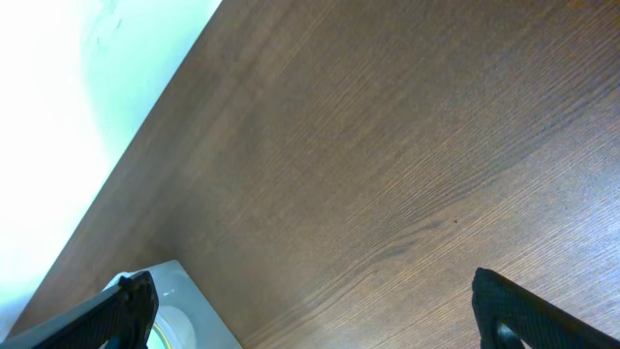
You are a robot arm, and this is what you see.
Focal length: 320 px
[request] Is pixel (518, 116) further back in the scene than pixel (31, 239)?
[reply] no
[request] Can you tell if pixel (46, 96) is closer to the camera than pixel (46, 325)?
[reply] no
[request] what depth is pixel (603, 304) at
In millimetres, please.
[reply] 298 millimetres
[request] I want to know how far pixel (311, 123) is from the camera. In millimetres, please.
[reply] 410 millimetres
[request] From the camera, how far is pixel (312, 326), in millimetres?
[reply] 430 millimetres
